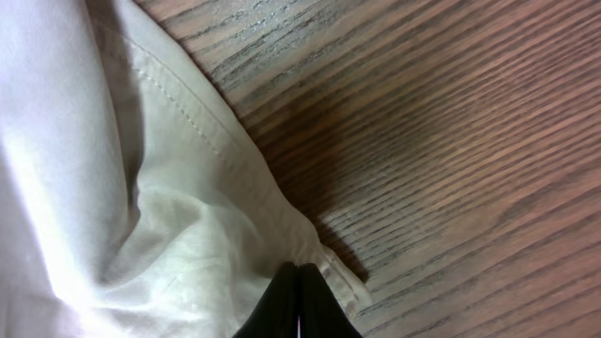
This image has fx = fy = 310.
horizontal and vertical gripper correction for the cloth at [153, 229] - left: 5.1 centimetres; up: 0.6 centimetres
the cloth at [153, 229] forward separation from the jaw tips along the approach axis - 1.7 centimetres
